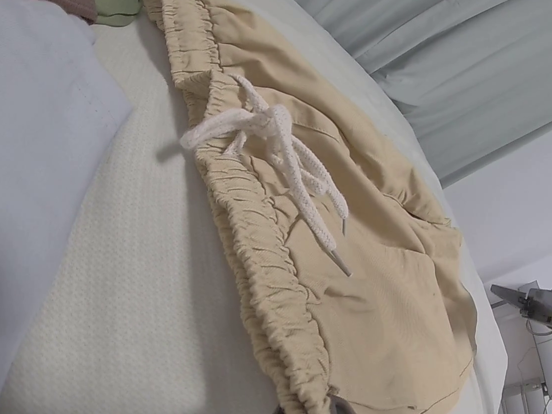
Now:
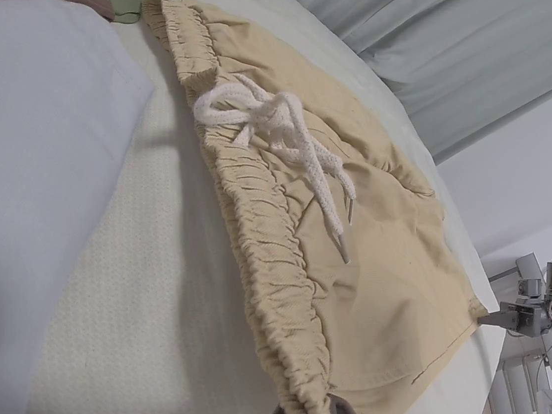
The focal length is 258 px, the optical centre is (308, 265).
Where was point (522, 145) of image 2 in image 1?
[530, 172]
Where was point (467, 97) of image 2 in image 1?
[477, 122]
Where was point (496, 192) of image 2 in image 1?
[502, 218]
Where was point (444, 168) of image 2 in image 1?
[451, 192]
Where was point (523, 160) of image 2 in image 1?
[530, 187]
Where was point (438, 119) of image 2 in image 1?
[447, 142]
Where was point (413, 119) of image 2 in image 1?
[421, 142]
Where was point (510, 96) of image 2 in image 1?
[520, 122]
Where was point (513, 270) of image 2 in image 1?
[516, 297]
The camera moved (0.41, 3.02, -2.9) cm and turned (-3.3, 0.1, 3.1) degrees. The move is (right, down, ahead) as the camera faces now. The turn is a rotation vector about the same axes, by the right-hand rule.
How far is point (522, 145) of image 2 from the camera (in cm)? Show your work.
In image 1: (530, 172)
Lens distortion: too large to triangulate
Estimated depth ≈ 154.0 cm
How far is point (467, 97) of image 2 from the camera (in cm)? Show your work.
In image 1: (477, 122)
Lens distortion: too large to triangulate
Estimated depth ≈ 141.0 cm
